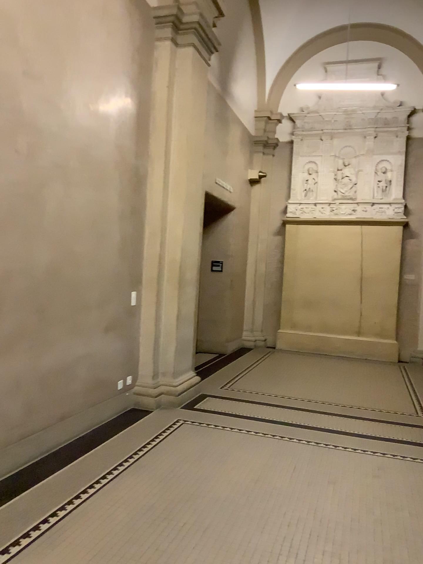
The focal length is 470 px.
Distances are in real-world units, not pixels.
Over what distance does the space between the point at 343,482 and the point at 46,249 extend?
9.12 feet

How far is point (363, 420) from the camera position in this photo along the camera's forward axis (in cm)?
473

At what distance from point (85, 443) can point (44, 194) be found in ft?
6.71

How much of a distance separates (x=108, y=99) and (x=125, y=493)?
329cm

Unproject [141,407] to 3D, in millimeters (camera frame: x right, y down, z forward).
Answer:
(-741, 1321, 4867)

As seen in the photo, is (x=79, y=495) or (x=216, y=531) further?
(x=79, y=495)

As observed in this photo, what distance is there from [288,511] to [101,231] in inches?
109

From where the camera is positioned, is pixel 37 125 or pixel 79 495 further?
pixel 37 125

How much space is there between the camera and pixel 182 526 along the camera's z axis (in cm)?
272

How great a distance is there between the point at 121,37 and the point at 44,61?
1.37 meters

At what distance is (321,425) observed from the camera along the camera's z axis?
4605mm

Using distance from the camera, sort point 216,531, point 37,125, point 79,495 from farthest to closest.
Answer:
point 37,125 > point 79,495 > point 216,531

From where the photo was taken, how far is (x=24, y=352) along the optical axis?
335 centimetres

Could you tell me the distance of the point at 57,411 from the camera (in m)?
3.77

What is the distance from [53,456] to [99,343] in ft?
3.62

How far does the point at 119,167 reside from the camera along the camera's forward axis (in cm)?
455

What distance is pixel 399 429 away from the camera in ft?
15.0

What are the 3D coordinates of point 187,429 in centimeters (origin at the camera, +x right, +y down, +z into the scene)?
(-23, 138, 433)

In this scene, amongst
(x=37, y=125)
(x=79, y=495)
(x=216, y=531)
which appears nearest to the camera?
(x=216, y=531)

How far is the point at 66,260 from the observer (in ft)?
12.4

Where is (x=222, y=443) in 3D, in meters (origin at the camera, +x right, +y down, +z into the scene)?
(0.09, 1.40, 4.05)

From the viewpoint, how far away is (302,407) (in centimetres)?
499
